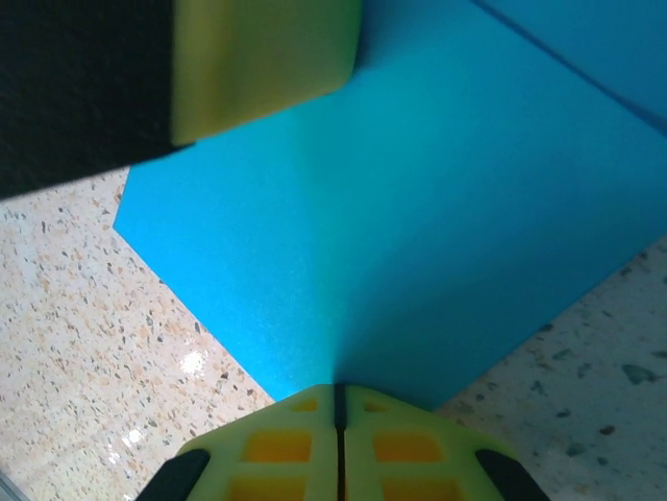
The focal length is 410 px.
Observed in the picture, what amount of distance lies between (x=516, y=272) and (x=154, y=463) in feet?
0.477

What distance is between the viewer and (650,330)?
0.199 feet

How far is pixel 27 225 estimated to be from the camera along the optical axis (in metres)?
0.145

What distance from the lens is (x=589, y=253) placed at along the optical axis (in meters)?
0.061

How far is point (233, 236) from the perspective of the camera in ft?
0.312

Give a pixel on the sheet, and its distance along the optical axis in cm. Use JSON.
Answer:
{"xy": [417, 230], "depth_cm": 7.3}

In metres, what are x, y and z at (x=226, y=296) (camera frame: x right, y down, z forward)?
(-0.027, 0.011, 0.102)

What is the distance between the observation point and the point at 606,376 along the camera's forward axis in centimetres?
6.6

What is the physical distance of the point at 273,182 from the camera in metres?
0.086

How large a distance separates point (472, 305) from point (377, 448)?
0.030 m

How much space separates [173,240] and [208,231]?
1.4cm

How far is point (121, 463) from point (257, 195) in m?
0.139

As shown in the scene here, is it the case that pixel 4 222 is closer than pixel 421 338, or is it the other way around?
pixel 421 338

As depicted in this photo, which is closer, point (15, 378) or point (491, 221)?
point (491, 221)

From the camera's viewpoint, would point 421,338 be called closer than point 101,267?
Yes

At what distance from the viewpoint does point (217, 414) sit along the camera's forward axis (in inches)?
4.74

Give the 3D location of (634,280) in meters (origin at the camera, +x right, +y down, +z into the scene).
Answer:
(0.044, 0.004, 0.060)

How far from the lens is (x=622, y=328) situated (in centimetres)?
6.2
